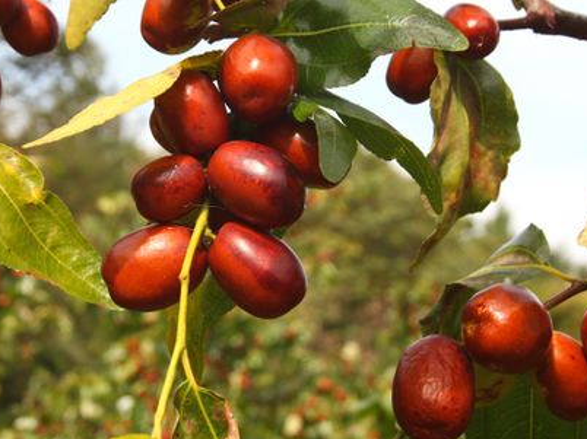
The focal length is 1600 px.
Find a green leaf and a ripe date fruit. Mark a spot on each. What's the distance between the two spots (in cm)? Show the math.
Green leaf: pixel (357, 29), depth ≈ 38.1 cm
Ripe date fruit: pixel (434, 390), depth ≈ 38.1 cm
Offset in the image plane ≈ 8.8 cm
Depth offset = 38.1 − 38.1 = 0.0 cm
Distance = √(offset in the image plane² + depth offset²) = √(8.8² + 0.0²) = 8.8 cm
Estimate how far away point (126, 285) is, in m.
0.36
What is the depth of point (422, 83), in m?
0.44
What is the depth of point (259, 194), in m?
0.35
